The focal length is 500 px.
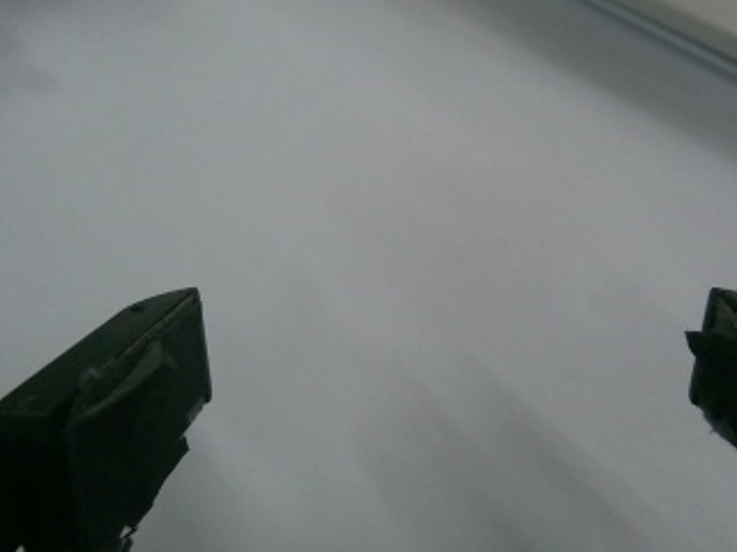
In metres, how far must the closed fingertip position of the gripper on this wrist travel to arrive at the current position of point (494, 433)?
0.048

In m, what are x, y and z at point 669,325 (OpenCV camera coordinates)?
(0.094, 0.015, 0.149)

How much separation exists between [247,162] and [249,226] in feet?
0.102

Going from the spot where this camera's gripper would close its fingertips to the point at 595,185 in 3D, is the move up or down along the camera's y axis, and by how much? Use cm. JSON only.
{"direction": "up", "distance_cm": 4.2}

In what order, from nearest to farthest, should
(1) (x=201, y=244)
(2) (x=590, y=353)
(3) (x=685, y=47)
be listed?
1. (2) (x=590, y=353)
2. (1) (x=201, y=244)
3. (3) (x=685, y=47)

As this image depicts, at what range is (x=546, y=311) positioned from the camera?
155 millimetres

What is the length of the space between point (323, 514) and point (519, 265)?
0.096m

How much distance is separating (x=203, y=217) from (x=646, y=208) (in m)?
0.159

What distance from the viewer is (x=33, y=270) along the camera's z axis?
0.577 ft

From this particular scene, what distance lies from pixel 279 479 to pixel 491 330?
7.5 cm

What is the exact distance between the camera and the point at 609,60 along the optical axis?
21.5 centimetres

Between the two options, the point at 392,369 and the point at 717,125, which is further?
the point at 717,125

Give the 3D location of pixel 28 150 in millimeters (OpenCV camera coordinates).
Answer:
(-133, -49, 205)

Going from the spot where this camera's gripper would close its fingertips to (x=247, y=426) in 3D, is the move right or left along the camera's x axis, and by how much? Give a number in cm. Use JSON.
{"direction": "left", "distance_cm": 5.1}

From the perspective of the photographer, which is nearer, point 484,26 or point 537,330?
point 537,330

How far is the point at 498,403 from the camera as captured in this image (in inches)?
5.58

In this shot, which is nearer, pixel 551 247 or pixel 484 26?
pixel 551 247

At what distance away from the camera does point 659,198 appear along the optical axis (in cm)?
17.4

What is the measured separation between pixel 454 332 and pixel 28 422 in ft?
0.380

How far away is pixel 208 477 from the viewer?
5.43 inches

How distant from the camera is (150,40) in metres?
0.240

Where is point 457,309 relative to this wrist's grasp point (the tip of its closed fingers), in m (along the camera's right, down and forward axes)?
(0.011, 0.002, 0.046)

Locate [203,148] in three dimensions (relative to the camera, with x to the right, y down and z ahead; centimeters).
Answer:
(-6.4, -5.0, 20.1)

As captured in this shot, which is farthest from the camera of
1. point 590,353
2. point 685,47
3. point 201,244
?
point 685,47

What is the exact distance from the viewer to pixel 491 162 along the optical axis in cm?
18.9

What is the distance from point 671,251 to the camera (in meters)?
0.162

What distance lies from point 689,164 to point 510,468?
135mm
